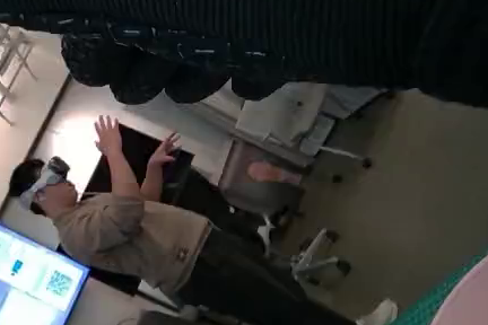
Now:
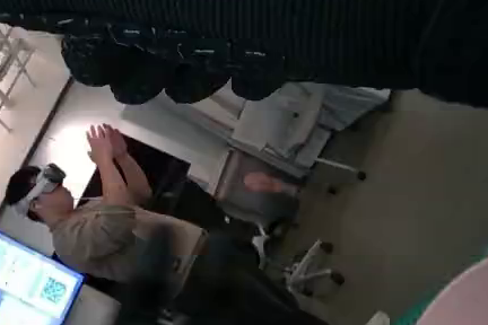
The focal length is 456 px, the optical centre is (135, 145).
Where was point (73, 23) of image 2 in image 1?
on the gripper
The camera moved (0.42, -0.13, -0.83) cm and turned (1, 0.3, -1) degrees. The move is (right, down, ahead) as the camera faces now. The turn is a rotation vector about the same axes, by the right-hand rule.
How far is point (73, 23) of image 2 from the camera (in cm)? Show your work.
In image 1: it moves with the camera, so can't triangulate
Estimated depth ≈ 9.1 cm
